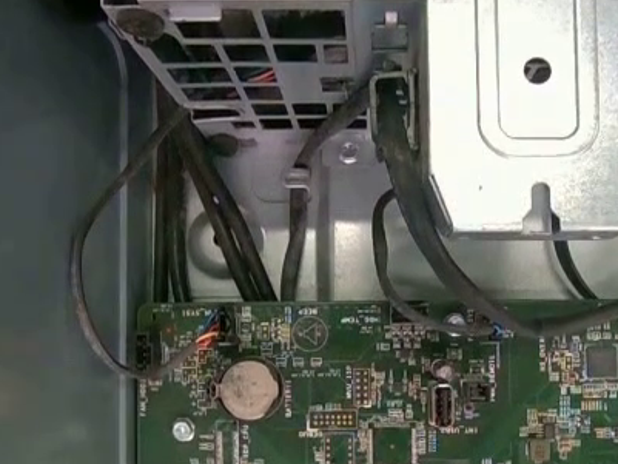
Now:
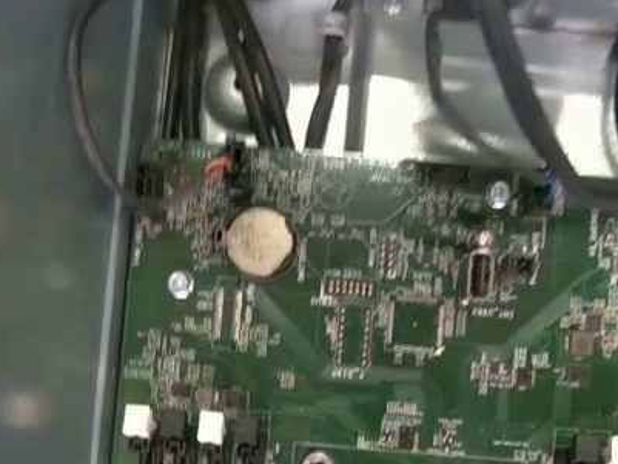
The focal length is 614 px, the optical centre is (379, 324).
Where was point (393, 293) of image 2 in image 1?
[370, 421]
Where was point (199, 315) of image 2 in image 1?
[202, 455]
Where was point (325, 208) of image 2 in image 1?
[304, 352]
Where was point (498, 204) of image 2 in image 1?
[456, 333]
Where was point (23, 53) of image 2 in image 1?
[36, 296]
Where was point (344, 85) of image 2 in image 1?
[311, 229]
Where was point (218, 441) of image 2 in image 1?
out of view
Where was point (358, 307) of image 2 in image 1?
[341, 436]
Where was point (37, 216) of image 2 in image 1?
[59, 420]
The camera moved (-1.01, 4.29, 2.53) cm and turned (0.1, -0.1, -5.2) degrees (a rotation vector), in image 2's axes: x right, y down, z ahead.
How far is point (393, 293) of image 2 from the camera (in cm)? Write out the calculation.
Match in image 1: (370, 421)
Lens distortion: small
Without the rotation = (370, 421) rotated by (-0.1, 0.1, 5.2) degrees = (362, 421)
Shift in y = 421 - 293 = 128 px
Pixels from centre = 421 - 324 = 97 px
Depth = (focal length * move down - pixels from centre * move ahead) / shift = (614 * 4.29 - 97 * 2.53) / 128 = (2634.06 - 245.41) / 128 = 2388.65 / 128 = 18.7 cm
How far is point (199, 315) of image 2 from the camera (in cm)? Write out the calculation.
Match in image 1: (202, 455)
Lens distortion: small
Without the rotation = (202, 455) rotated by (-0.1, 0.1, 5.2) degrees = (192, 440)
Shift in y = 440 - 315 = 125 px
Pixels from centre = 440 - 324 = 116 px
Depth = (focal length * move down - pixels from centre * move ahead) / shift = (614 * 4.29 - 116 * 2.53) / 125 = (2634.06 - 293.48) / 125 = 2340.58 / 125 = 18.7 cm
